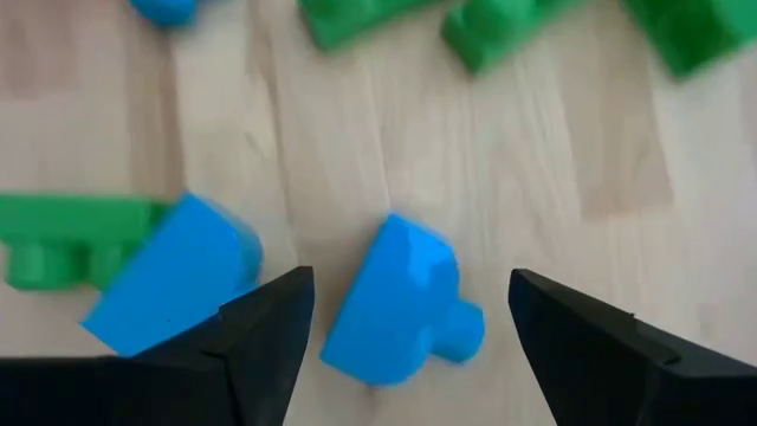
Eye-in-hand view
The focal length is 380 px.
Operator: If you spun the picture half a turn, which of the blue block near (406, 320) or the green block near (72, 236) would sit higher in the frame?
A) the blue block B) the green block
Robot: A
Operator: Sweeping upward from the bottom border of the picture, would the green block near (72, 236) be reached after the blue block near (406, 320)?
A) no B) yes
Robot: B
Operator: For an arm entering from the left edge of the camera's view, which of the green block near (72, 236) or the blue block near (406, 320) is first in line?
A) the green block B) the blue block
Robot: A
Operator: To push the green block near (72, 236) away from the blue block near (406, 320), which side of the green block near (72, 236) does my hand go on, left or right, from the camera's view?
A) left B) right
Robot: B
